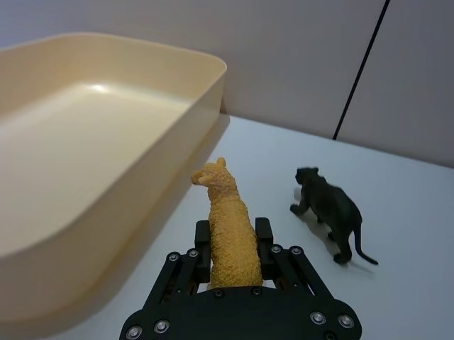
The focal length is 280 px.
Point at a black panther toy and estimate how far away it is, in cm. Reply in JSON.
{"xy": [330, 208], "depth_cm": 22.1}
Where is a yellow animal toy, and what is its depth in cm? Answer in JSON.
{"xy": [225, 205], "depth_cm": 17.1}
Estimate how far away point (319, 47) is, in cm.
32.4
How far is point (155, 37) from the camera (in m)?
0.38
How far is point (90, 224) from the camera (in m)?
0.16
